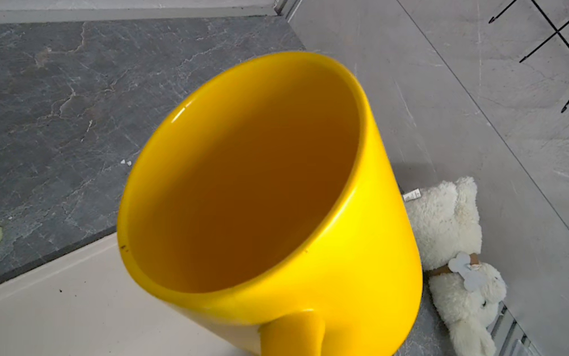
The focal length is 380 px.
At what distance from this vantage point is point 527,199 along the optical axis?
0.66 meters

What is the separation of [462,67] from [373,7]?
0.20 m

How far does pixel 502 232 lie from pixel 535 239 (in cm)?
5.2

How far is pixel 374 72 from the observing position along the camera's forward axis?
2.594 ft

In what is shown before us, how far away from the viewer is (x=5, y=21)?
47.8 centimetres

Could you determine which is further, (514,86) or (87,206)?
(514,86)

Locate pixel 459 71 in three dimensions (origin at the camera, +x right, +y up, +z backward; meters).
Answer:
(0.313, 0.176, -0.684)

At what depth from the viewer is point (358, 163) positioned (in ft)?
0.30

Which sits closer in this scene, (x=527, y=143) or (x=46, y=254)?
(x=46, y=254)

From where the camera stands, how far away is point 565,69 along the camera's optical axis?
0.58 m

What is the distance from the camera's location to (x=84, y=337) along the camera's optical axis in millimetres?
351

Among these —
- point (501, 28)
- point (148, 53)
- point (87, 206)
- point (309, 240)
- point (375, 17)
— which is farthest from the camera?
point (375, 17)

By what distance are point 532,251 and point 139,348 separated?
2.192ft

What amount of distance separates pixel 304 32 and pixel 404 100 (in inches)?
10.77

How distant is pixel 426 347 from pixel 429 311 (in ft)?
0.19

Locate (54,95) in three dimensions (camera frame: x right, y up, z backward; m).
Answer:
(-0.274, 0.091, -0.462)

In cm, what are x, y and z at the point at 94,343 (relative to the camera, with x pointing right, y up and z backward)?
(-17.8, -14.5, -35.3)

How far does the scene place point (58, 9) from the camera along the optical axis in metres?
0.55

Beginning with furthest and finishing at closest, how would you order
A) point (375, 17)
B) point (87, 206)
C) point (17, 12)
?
point (375, 17), point (17, 12), point (87, 206)

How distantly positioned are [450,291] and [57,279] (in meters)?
0.53

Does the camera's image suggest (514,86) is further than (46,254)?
Yes

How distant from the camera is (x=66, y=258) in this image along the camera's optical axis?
1.208 feet

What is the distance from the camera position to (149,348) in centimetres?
37.5
